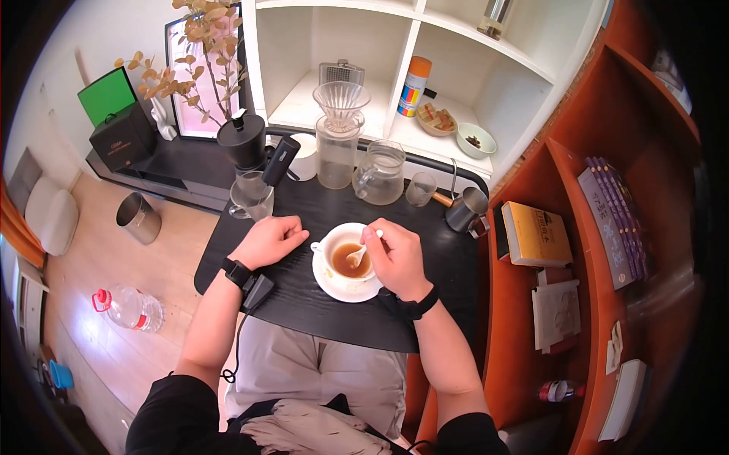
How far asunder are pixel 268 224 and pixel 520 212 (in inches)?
24.47

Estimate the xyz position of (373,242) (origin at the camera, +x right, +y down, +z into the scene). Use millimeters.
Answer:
(25, 29, 317)

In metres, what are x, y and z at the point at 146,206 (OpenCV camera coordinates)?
(-1.166, -0.087, 0.904)

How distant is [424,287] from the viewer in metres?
0.331

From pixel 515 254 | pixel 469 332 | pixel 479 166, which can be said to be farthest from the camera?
pixel 479 166

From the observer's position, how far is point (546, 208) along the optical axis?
56.2cm

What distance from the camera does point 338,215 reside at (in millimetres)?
514

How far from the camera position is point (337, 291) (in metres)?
0.397

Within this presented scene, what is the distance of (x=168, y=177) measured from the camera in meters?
0.935

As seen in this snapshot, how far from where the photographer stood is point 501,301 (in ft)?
1.628

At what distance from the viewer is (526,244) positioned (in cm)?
47.9

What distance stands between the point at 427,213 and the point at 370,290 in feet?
0.767

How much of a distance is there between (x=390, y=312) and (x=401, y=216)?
0.716 ft

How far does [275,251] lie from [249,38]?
491 mm

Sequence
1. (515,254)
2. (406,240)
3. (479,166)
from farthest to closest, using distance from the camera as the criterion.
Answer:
(479,166)
(515,254)
(406,240)

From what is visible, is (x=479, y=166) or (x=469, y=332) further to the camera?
(x=479, y=166)

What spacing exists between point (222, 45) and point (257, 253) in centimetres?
68.0

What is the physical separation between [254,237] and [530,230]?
0.660 m

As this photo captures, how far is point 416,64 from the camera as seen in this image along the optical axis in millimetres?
514

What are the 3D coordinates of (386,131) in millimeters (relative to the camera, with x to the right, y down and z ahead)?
(84, -239, 582)

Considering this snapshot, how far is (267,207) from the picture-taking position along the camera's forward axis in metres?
0.445

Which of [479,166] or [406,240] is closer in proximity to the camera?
[406,240]

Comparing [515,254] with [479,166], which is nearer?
[515,254]
